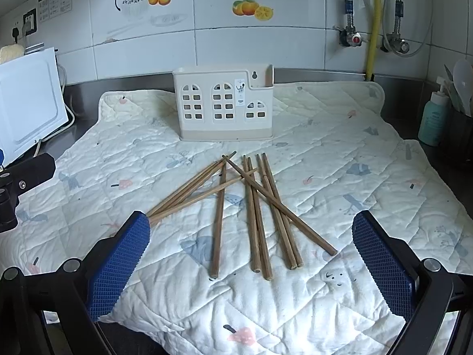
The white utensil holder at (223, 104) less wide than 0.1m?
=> no
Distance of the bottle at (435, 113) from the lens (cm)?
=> 44.6cm
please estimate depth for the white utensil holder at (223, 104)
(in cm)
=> 47.0cm
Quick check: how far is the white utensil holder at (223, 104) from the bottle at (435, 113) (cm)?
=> 47.0cm
